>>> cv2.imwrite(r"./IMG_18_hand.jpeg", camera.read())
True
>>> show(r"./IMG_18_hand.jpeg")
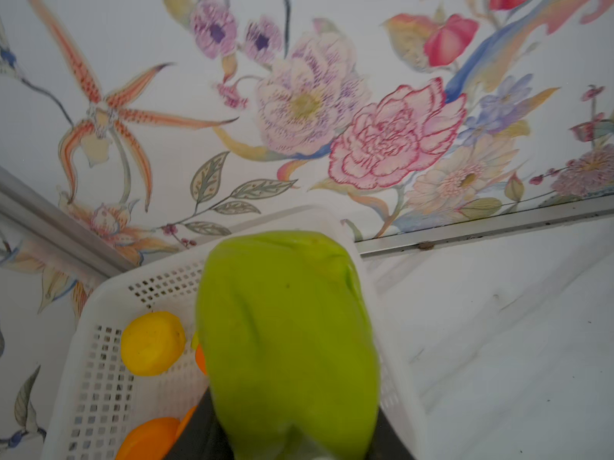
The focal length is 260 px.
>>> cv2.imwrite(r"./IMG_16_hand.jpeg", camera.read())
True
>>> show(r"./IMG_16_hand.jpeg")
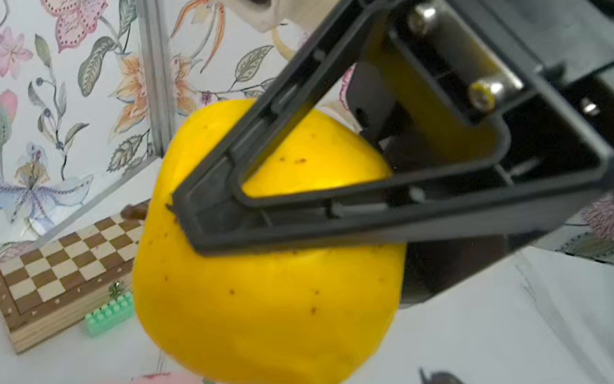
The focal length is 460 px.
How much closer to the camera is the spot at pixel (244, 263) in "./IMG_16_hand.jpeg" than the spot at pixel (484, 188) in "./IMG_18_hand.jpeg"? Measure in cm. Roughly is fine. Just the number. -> 30
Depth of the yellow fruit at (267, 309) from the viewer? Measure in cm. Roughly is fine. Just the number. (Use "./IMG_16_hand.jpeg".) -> 10
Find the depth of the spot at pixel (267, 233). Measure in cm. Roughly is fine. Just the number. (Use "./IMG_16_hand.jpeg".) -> 9
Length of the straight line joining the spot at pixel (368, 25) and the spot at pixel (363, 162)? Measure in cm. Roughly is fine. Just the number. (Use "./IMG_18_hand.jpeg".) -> 14
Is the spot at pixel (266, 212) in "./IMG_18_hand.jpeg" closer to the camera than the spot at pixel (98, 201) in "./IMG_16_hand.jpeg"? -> Yes
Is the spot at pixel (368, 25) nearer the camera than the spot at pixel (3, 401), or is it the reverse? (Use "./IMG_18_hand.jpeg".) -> spot at pixel (368, 25)
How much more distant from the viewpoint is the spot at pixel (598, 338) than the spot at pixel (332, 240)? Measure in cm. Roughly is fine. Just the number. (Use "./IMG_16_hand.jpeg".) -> 45
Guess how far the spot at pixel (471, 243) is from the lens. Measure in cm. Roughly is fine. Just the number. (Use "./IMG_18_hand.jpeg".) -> 40
